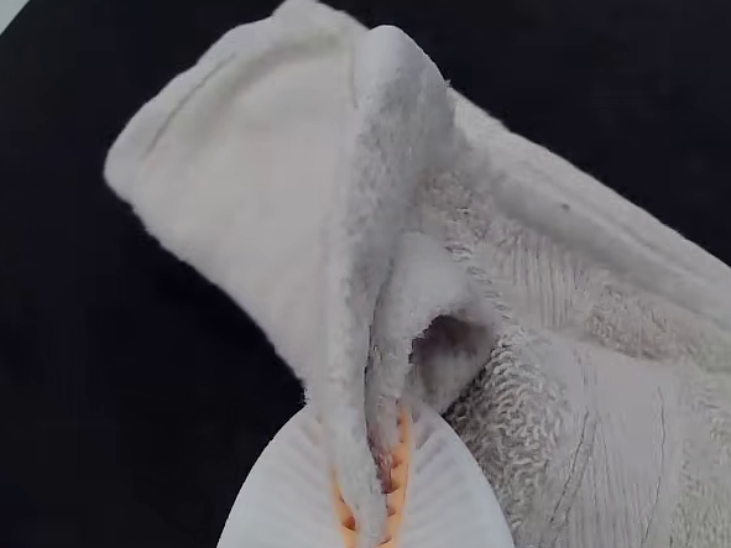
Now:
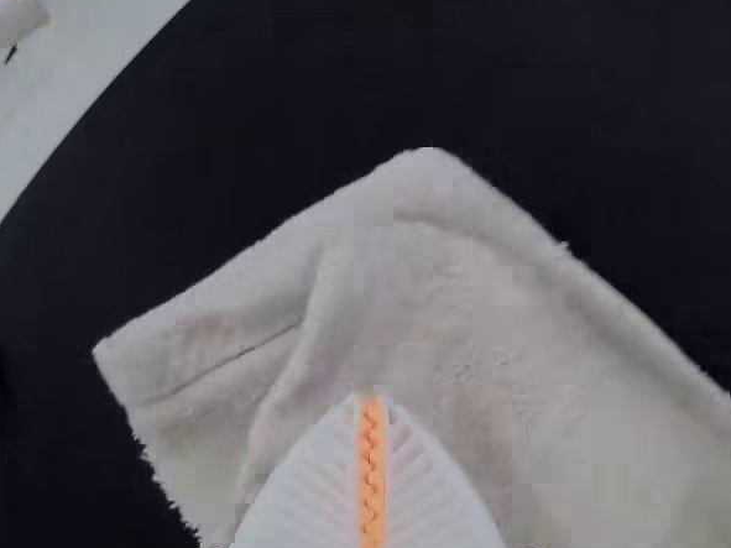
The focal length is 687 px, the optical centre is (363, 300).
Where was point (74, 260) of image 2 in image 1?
[27, 119]
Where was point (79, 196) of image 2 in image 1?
[26, 72]
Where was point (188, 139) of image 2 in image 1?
[127, 11]
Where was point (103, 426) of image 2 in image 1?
[66, 232]
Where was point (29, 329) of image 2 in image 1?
out of view
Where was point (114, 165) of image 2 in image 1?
[57, 42]
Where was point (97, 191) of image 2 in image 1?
[43, 64]
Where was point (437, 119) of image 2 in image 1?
out of view
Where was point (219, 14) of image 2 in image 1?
out of view
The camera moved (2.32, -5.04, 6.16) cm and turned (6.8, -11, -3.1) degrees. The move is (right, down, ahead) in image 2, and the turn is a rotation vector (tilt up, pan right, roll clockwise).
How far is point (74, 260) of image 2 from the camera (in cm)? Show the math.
Match in image 1: (27, 119)
Lens distortion: too large to triangulate
Depth by eye ≈ 30.9 cm
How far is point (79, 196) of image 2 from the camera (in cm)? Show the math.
Match in image 1: (26, 72)
Lens distortion: too large to triangulate
Depth by eye ≈ 33.9 cm
